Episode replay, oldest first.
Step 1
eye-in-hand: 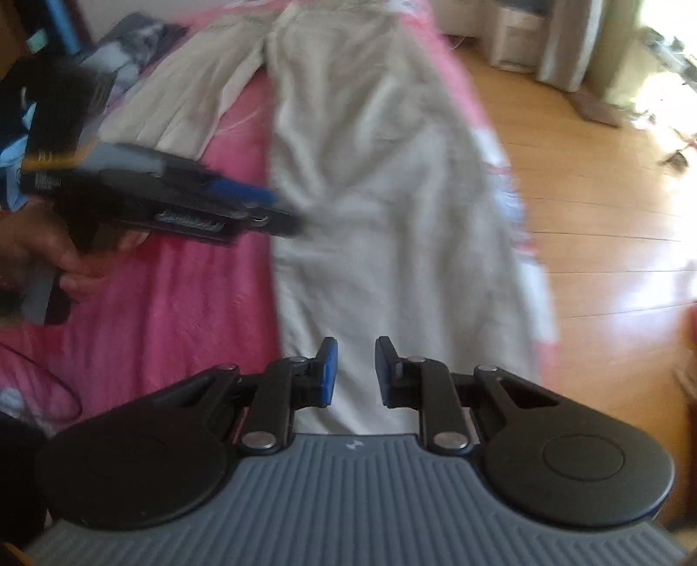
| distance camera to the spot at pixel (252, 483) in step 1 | 4.5 cm |
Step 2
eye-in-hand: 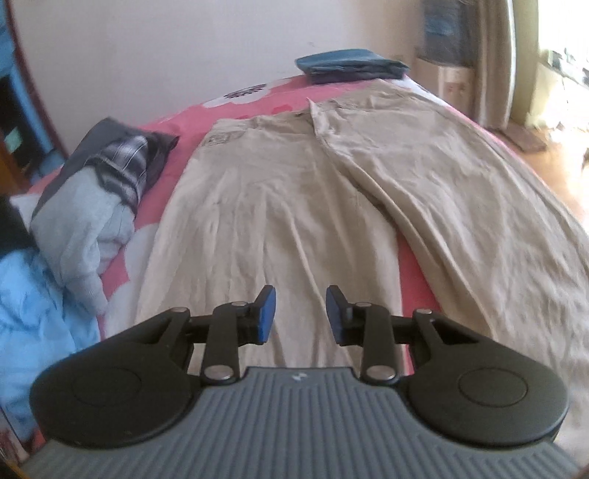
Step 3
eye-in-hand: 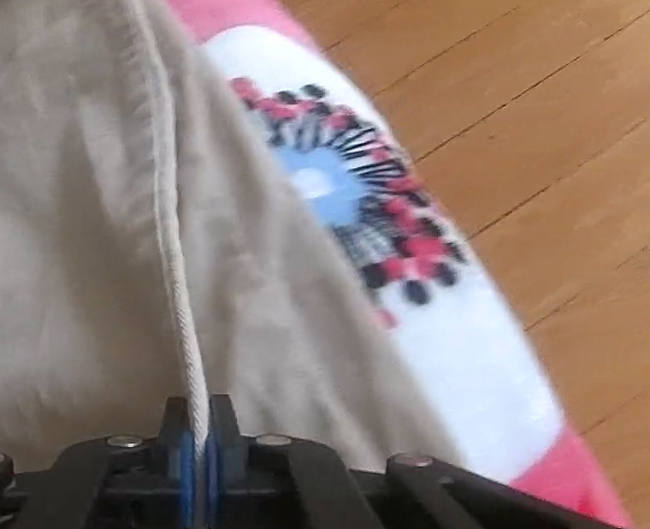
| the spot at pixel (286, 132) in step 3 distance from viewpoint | 27.1 cm |
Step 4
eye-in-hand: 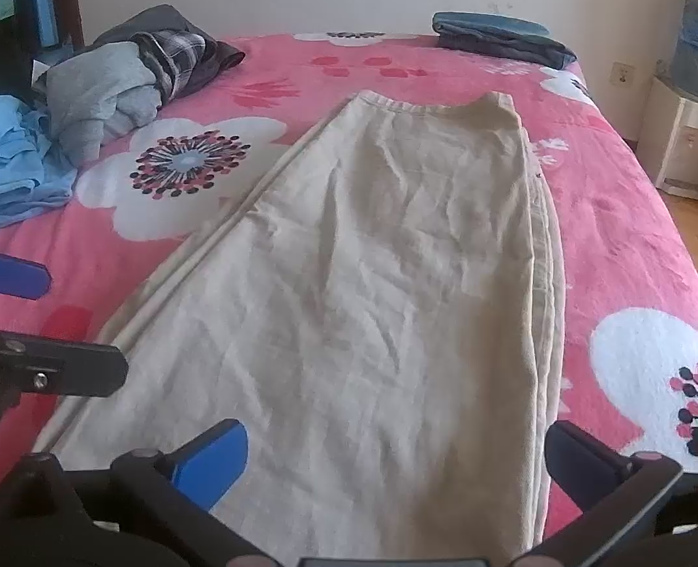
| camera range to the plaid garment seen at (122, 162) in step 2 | 33.9 cm |
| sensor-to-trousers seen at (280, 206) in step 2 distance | 33.1 cm |
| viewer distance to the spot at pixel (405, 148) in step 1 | 35.0 cm |
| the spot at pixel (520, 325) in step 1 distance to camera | 25.7 cm |
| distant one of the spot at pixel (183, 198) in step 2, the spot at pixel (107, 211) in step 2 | The spot at pixel (183, 198) in step 2 |
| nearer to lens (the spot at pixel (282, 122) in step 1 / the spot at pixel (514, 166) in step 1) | The spot at pixel (282, 122) in step 1 |
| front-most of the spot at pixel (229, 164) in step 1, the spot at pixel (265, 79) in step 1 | The spot at pixel (229, 164) in step 1 |
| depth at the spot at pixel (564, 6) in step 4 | 138.4 cm |
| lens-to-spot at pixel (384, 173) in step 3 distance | 26.8 cm |
